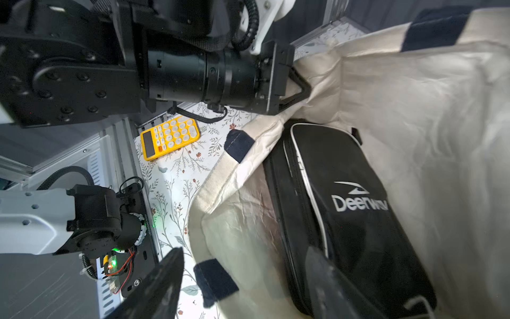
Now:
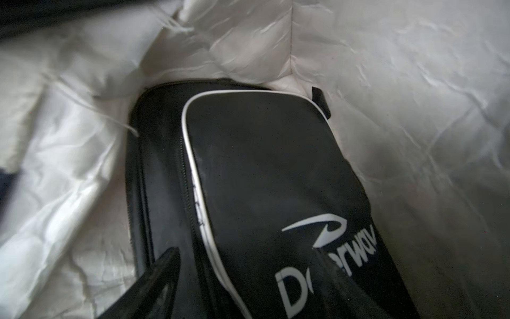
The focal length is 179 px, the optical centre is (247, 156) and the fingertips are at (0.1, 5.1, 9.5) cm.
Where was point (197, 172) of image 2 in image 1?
[299, 151]
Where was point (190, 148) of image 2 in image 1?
[295, 142]
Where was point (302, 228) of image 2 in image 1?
[344, 184]
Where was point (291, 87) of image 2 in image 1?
[339, 126]
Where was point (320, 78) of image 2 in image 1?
[355, 122]
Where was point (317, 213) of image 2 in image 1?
[352, 181]
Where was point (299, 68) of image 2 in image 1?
[343, 117]
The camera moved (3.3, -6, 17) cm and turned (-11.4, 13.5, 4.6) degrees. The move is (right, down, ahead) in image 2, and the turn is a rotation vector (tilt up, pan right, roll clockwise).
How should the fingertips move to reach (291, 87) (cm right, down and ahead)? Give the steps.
In image 1: (339, 126)
Lens distortion: small
Corrected for the turn = (339, 126) rotated by (11.4, -13.5, -4.6) degrees = (290, 86)
Parallax in x = 290 − 291 = -1 px, too small to triangulate
Depth by eye ≈ 22.7 cm
Right of the camera ≈ 5.6 cm
Down from the camera ≈ -8.2 cm
From the fingertips = (right, down, depth) − fingertips = (5.6, -8.2, 22.7) − (0.1, 5.1, 9.5) = (5.5, -13.3, 13.2) cm
Would the fingertips close on that exact spot? no
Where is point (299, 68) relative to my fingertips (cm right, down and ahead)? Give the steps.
In image 1: (343, 117)
Lens distortion: small
Corrected for the turn = (343, 117) rotated by (11.4, -13.5, -4.6) degrees = (294, 77)
Parallax in y = 77 − 68 = 9 px, too small to triangulate
Depth by eye ≈ 21.6 cm
Right of the camera ≈ 6.3 cm
Down from the camera ≈ -10.0 cm
From the fingertips = (right, down, depth) − fingertips = (6.3, -10.0, 21.6) − (0.1, 5.1, 9.5) = (6.2, -15.1, 12.1) cm
Would the fingertips close on that exact spot? no
